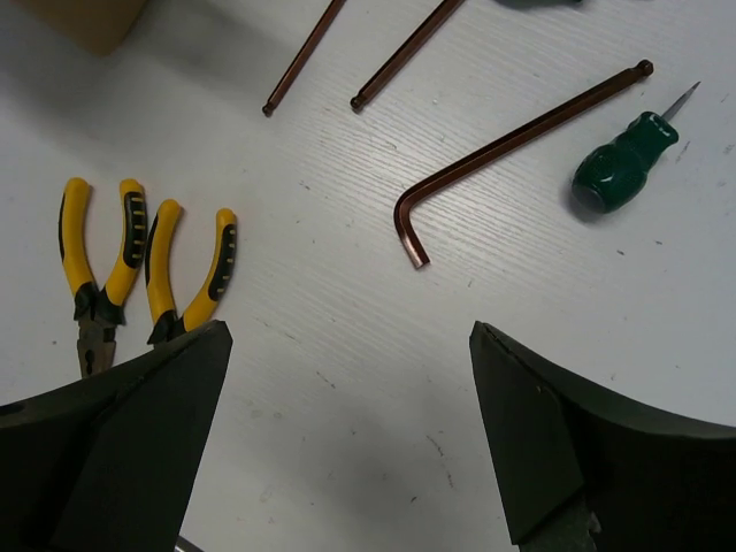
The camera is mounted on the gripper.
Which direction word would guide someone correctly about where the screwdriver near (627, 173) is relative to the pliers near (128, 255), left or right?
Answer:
right
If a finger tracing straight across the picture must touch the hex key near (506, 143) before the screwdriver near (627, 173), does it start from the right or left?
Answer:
left
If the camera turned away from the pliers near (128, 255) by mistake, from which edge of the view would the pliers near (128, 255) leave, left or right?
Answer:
left
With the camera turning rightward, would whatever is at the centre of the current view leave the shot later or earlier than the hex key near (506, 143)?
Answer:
earlier
